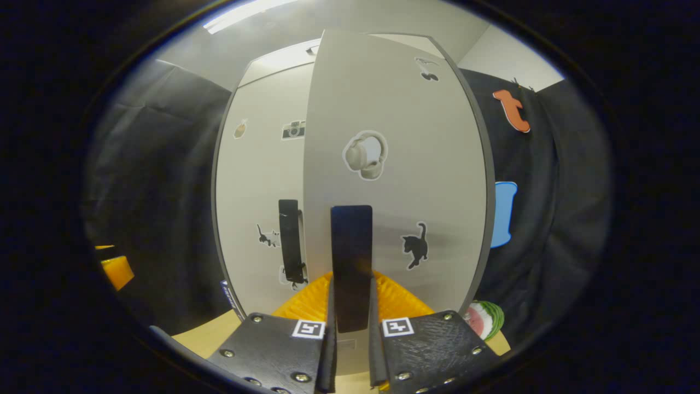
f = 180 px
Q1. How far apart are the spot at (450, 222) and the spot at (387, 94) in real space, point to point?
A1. 168 mm.

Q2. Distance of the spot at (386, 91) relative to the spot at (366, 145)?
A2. 79 mm.

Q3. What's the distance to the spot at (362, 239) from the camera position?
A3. 125 mm.

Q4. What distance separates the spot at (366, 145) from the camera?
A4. 151 mm.

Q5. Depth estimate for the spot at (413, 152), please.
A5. 156 mm.

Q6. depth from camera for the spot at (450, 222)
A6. 163 mm.

